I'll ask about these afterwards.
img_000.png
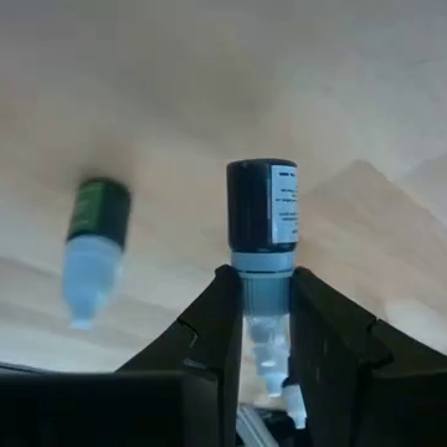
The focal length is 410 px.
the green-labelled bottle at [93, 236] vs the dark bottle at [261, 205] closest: The dark bottle
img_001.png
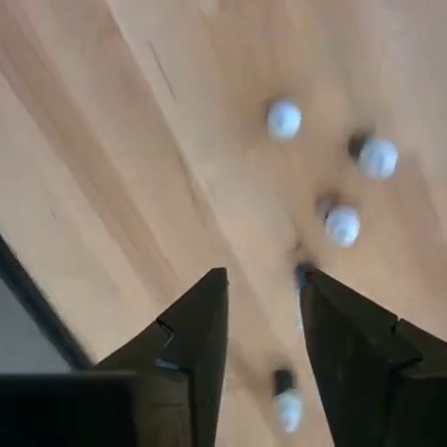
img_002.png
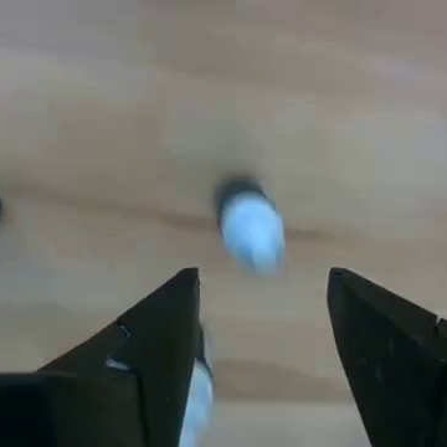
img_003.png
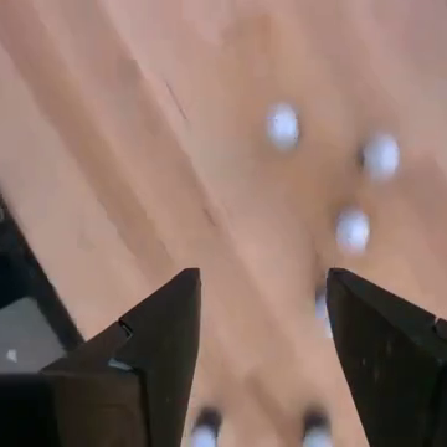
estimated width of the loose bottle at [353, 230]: 17mm
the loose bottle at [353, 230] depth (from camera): 215mm
